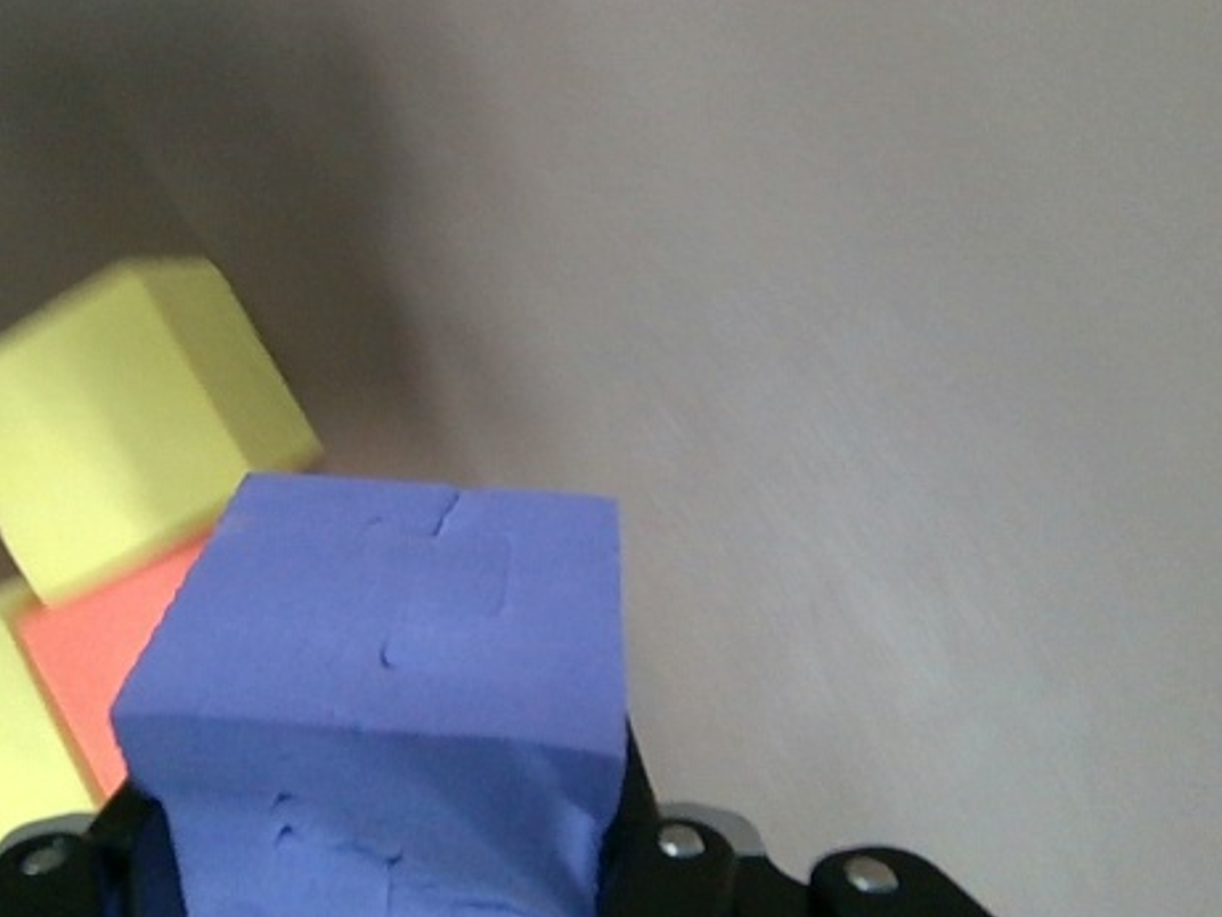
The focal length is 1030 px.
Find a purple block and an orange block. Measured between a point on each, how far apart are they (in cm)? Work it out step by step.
Purple block: pixel (369, 711), depth ≈ 12.0 cm
Orange block: pixel (80, 642), depth ≈ 24.2 cm
Difference across the image ≈ 8.4 cm
Depth difference = 24.2 - 12.0 = 12.2 cm
Distance = √(difference across the image² + depth difference²) = √(8.4² + 12.2²) = 14.8 cm
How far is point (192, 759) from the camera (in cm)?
12.2
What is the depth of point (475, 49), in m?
0.278
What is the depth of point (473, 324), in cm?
28.6
